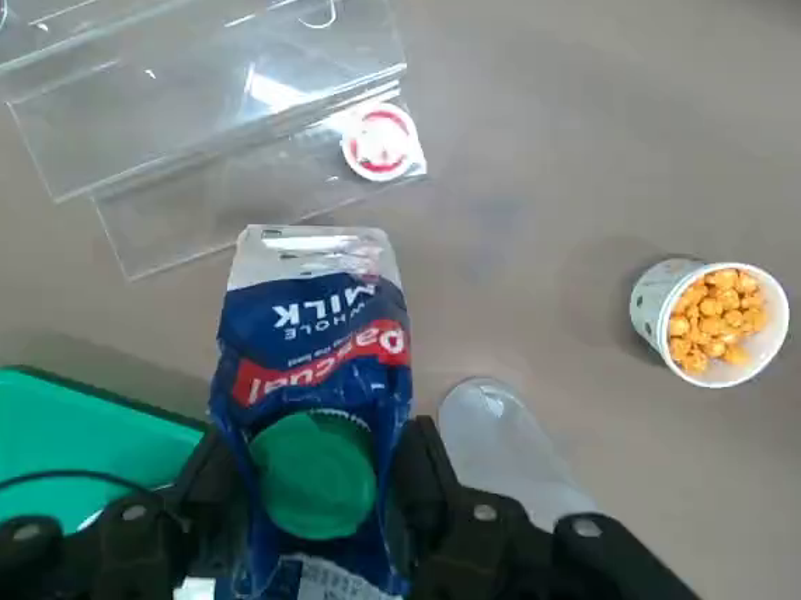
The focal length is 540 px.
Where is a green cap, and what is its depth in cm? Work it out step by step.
Pixel: (310, 456)
Edges: (260, 483), (371, 468)
Size in pixels = √((371 - 260)² + (483 - 468)²) = 112 px
True size ≈ 2.5 cm
Depth = focal length · true size / size in pixels = 540 · 2.5 / 112 = 12.1 cm
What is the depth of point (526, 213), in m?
0.52
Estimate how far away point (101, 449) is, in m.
0.55
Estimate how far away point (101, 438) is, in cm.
54.4
